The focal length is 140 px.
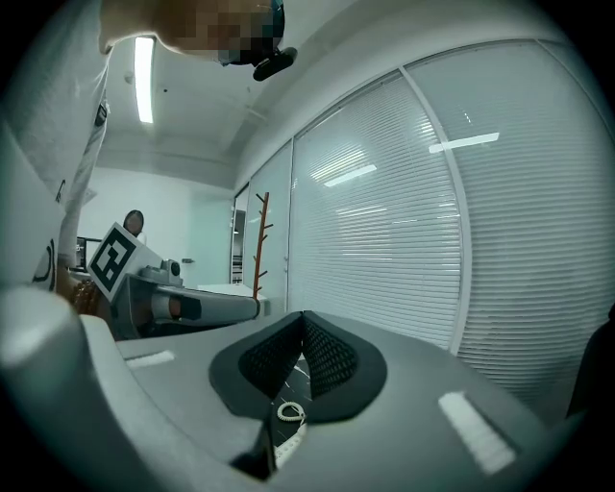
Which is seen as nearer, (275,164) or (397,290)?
(397,290)

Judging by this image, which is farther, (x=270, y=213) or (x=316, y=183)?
(x=270, y=213)

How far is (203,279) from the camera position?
105.95 inches

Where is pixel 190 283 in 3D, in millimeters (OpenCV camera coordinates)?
(-2433, 863, 2512)

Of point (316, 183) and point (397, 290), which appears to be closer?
point (397, 290)

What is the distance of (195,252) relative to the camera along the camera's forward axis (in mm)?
2623

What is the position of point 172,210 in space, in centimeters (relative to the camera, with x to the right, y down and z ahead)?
(-274.7, -65.5, 230.8)

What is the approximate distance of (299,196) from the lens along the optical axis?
4.392ft

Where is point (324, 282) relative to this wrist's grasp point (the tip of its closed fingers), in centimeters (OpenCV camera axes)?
(13.2, 23.3, 90.1)

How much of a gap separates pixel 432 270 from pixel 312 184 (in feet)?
3.487

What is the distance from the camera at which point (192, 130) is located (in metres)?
2.163

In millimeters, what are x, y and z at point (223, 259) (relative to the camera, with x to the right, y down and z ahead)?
(-1879, 385, 3002)

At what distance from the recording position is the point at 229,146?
2.892m

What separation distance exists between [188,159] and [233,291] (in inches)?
122.65

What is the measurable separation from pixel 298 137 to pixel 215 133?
2446mm

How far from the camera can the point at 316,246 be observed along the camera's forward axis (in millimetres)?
1100

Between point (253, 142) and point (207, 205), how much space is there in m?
1.664

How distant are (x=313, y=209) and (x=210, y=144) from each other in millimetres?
3514

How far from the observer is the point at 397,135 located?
0.666 m

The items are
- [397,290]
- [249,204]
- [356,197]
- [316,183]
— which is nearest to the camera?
[397,290]

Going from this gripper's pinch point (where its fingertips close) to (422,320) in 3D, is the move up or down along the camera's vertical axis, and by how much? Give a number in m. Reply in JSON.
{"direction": "down", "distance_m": 0.314}

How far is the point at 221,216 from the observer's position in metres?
2.995

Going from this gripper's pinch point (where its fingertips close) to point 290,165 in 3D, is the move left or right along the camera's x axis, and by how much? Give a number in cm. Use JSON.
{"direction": "left", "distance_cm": 16.8}

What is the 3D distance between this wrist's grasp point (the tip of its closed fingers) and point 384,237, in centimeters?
76.2

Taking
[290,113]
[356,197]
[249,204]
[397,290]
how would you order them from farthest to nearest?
1. [249,204]
2. [290,113]
3. [356,197]
4. [397,290]

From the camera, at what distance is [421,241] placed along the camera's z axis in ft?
1.930

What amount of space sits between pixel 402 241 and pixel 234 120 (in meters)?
3.494
